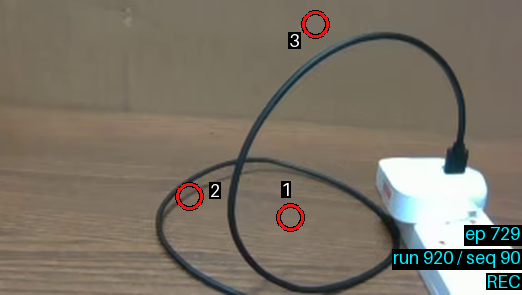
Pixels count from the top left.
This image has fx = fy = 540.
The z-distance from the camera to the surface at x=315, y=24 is 23.2 inches.
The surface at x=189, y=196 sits 18.7 inches from the camera.
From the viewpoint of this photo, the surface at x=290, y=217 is 18.2 inches away.
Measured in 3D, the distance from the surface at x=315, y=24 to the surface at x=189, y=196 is 9.4 inches.
